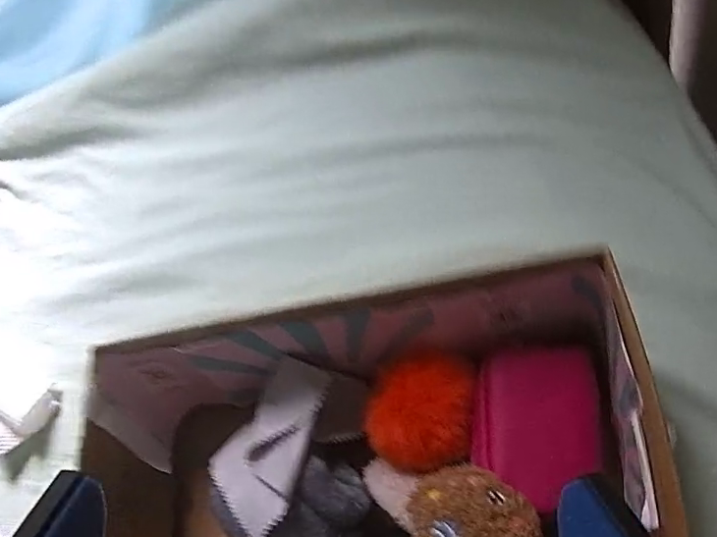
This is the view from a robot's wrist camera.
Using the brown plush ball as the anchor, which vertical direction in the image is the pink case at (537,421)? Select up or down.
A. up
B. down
A. up
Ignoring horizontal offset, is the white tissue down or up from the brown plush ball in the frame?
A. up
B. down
A. up
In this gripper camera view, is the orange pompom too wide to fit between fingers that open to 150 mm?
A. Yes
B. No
B. No
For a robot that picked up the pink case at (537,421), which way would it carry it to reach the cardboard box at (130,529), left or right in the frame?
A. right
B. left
B. left
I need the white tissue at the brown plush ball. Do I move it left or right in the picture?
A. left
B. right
B. right
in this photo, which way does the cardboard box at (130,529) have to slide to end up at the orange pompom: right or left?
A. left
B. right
B. right
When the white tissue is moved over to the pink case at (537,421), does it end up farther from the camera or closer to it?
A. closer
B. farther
A. closer
